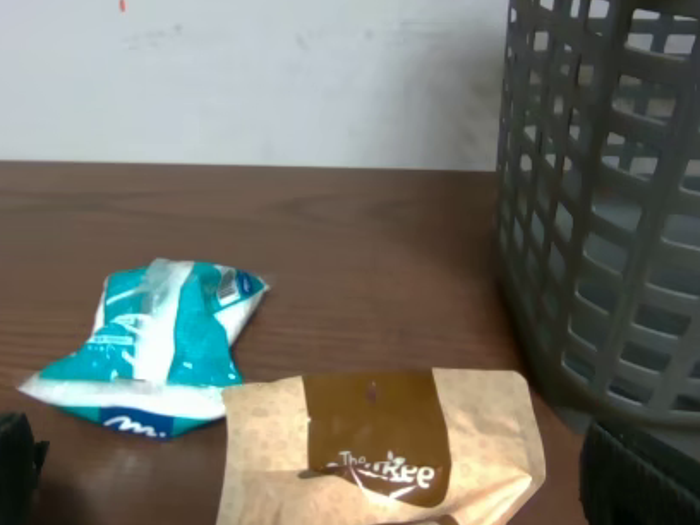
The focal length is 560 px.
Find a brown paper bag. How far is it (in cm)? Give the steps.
Location: (380, 453)
Edges: (227, 463), (543, 463)
Span in pixels = 543 - 227 = 316 px
True span ≈ 14.7 cm
Depth = focal length * true span / span in pixels = 560 * 14.7 / 316 = 26.1 cm
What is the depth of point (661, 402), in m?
0.261
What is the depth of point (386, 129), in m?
0.598
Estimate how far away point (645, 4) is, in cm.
19.0
